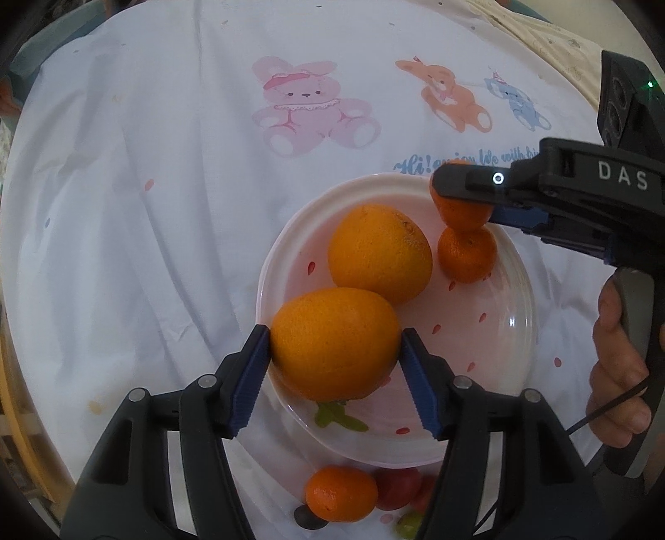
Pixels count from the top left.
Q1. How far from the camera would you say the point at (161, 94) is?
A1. About 17.7 centimetres

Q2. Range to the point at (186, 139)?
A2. About 17.2 centimetres

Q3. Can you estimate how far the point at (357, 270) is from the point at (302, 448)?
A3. About 11.5 centimetres

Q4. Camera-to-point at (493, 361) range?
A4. About 15.6 centimetres

